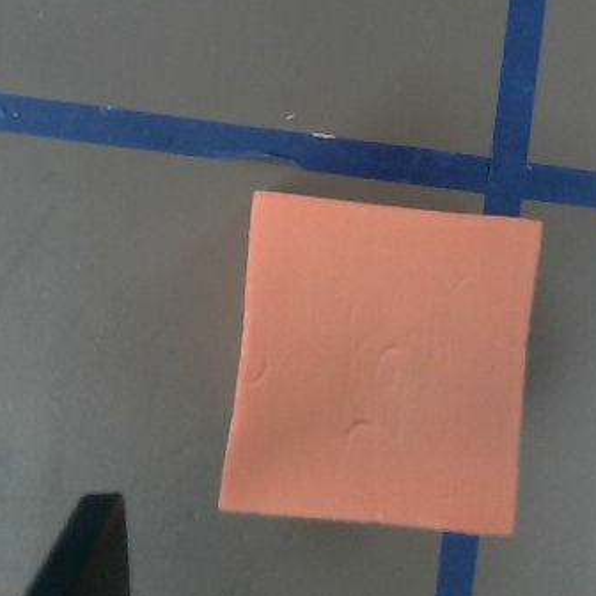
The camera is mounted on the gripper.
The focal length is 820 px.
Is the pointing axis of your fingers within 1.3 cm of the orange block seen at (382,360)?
nope
